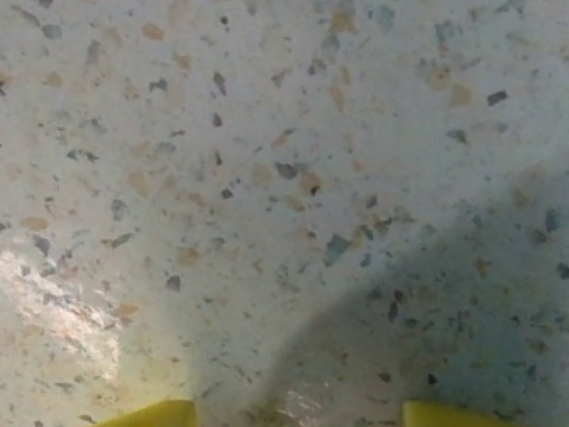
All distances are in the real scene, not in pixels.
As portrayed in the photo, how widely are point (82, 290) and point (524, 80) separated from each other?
0.064 metres

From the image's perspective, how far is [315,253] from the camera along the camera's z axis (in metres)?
0.087

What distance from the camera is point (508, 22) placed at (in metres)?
0.075

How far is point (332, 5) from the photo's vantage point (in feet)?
0.252

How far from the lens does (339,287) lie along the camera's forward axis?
0.088m

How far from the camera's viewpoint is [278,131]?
0.082m

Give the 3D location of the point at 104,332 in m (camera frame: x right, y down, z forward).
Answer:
(-0.026, 0.017, 0.095)

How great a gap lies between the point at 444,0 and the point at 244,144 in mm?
29

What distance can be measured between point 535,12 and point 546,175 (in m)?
0.019

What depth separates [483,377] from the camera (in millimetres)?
90

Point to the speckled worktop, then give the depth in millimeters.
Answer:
(302, 26), 78 millimeters

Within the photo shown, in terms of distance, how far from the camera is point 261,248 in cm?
8.8

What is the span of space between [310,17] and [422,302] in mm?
39

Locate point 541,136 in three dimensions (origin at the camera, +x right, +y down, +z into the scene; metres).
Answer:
(0.031, -0.009, 0.079)

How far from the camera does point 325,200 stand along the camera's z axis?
0.085 metres
